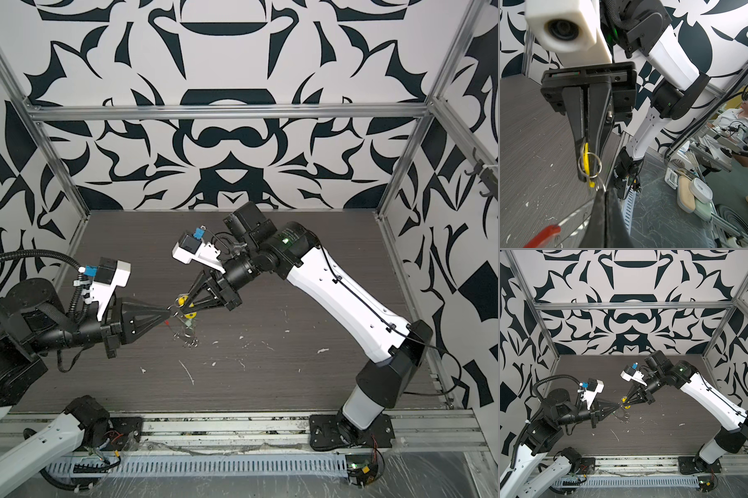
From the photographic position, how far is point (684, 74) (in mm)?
323

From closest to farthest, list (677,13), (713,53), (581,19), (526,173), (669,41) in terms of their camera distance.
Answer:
1. (581,19)
2. (669,41)
3. (526,173)
4. (677,13)
5. (713,53)

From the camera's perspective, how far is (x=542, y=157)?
19.05 inches

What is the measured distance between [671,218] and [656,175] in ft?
0.61

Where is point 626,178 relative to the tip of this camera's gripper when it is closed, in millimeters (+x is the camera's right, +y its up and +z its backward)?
(20, -162, -494)

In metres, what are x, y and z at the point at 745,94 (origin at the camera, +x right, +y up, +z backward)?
(0.394, 0.091, -0.515)

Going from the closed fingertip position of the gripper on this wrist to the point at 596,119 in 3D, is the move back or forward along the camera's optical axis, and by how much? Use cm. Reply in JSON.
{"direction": "forward", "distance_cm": 2.4}

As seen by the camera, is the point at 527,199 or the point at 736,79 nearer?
the point at 527,199

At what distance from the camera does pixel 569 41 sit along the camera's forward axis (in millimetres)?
79

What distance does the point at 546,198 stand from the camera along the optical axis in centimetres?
40.2

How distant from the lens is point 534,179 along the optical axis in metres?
0.42

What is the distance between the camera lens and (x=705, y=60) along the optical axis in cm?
66.0

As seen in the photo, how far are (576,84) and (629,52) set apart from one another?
0.12 meters

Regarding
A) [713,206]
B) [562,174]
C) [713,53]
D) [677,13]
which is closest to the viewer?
[562,174]

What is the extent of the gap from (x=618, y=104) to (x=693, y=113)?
27.65 inches

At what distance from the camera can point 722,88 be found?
0.70 m

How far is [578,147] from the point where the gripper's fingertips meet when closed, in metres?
0.04

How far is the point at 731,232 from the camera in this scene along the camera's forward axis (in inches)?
28.19

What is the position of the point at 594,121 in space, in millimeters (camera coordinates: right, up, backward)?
(-26, 3, -118)

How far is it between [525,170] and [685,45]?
78.9cm

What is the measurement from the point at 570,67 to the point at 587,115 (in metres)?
0.05

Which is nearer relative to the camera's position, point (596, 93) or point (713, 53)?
point (596, 93)

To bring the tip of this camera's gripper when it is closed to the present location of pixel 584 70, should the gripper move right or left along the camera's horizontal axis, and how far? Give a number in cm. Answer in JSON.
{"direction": "left", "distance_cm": 2.7}

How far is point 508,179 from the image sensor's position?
379mm

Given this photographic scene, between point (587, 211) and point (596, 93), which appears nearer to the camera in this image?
point (596, 93)

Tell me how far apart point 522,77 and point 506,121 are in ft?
1.25

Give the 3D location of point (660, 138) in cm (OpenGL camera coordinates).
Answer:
(20.6, -7.9, -86.9)
